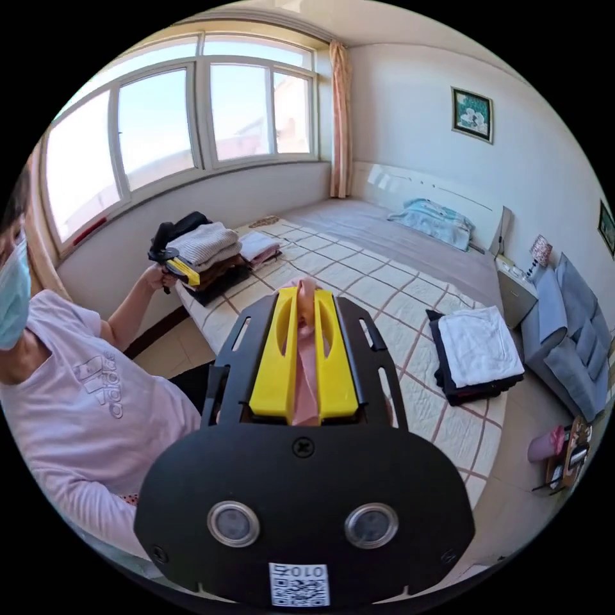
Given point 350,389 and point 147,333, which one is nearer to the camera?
point 350,389

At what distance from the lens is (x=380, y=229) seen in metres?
1.455

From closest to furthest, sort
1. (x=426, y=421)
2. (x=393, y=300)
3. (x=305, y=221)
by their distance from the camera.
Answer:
1. (x=426, y=421)
2. (x=393, y=300)
3. (x=305, y=221)

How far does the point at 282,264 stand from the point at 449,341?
0.940 metres

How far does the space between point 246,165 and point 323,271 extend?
1.395 metres

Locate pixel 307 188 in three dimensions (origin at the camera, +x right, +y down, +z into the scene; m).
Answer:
(0.015, -1.526, 1.910)

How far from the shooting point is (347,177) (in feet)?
6.698

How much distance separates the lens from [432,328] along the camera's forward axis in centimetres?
65.9

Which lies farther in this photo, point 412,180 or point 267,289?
point 412,180

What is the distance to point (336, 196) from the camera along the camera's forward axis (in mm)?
2176

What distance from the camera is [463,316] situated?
0.555 metres

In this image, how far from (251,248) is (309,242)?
1.484 feet

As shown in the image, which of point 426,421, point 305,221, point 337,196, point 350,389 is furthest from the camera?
point 337,196

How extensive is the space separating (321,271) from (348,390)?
0.962 meters

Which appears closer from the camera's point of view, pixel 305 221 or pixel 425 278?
pixel 425 278

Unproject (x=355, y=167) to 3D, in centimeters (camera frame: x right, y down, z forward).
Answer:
(71.1, -206.5, 201.0)

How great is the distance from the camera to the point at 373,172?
1889mm

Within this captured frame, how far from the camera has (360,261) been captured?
1060 mm

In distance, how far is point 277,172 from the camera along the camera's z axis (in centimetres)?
154.6

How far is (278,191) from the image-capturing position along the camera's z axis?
1.688 metres

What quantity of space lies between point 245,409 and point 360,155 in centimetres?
297.2

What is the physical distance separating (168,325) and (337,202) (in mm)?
2505

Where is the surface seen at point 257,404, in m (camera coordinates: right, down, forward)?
(-0.018, 0.034, 0.061)
